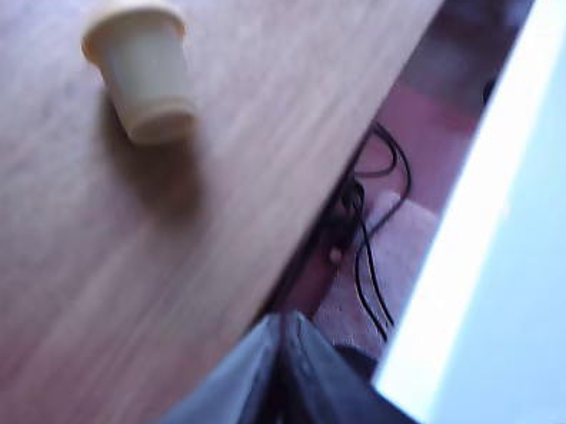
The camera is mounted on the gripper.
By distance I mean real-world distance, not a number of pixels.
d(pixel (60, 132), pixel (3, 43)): 2.0 inches
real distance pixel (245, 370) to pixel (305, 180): 5.8 inches
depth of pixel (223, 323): 8.2 inches
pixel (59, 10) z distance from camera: 10.7 inches
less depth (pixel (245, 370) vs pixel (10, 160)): pixel (245, 370)
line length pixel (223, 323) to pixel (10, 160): 3.8 inches
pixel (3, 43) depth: 10.0 inches
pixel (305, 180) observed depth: 9.7 inches
